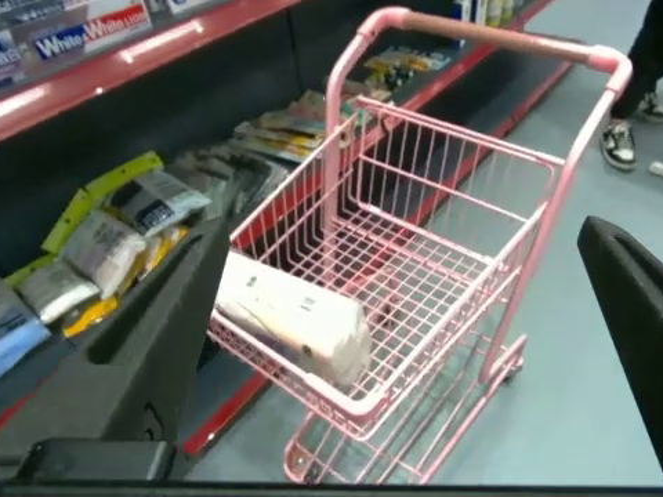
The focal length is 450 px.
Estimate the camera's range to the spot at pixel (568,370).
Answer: That's 114.5 centimetres.
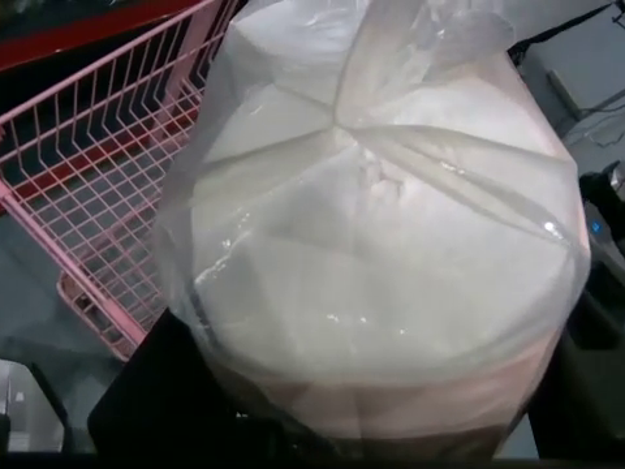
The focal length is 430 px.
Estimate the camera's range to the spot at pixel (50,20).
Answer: That's 75.4 centimetres.
